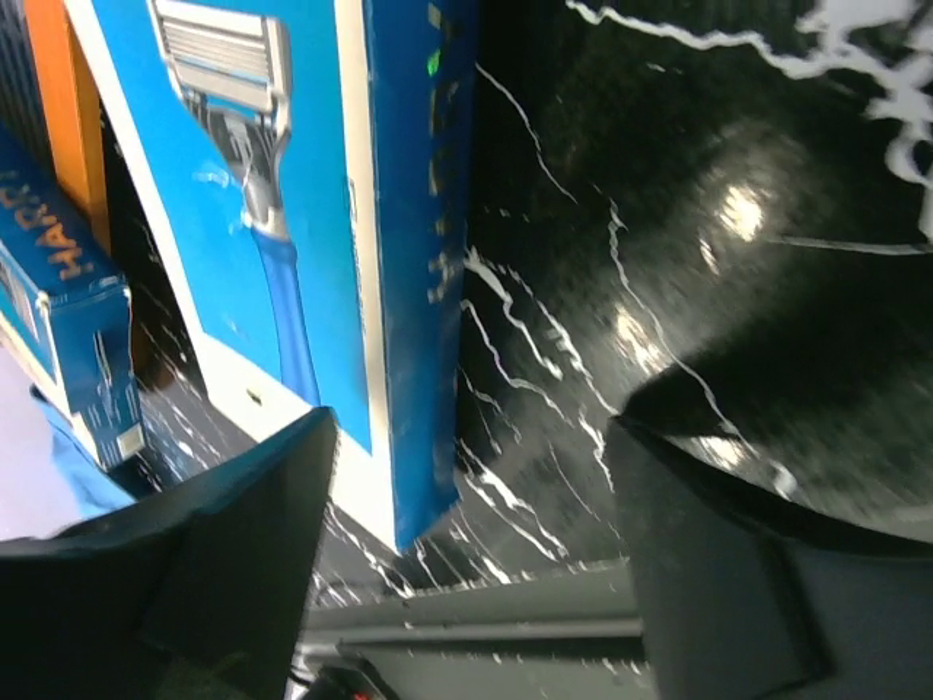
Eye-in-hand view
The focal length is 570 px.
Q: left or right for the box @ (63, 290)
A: left
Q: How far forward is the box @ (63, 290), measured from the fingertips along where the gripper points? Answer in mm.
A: 84
